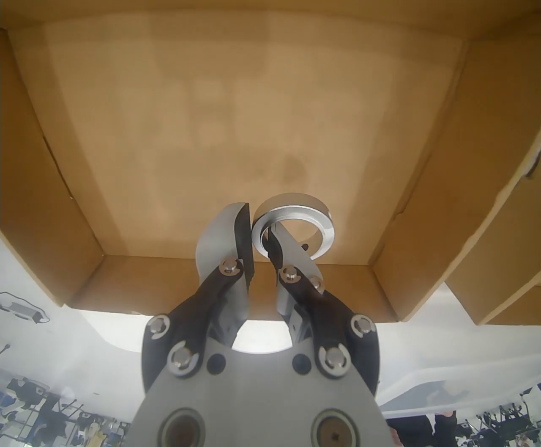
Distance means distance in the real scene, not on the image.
Between pixel 67,385 and pixel 398,15, the distance is 457 cm.
Between pixel 129,68 and pixel 339,128, the distance is 15 cm.
Between pixel 347,142 and pixel 353,73, the distance is 4 cm.
In this image, the depth of pixel 347,142 is roughly 15 cm.
Seen from the camera, pixel 398,15 lies at a depth of 10 cm.
